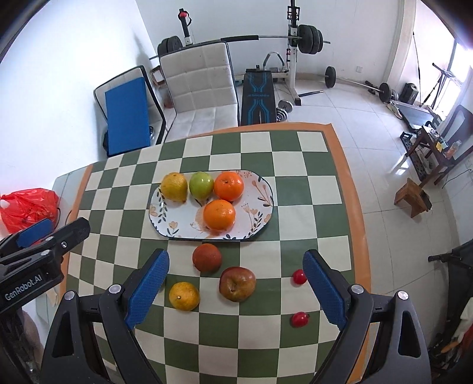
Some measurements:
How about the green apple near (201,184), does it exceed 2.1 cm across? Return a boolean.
true
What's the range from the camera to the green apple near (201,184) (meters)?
0.371 m
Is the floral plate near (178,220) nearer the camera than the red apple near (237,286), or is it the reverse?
the red apple
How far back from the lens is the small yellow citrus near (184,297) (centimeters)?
28.1 cm
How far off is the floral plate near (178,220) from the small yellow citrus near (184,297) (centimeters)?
17.4 cm
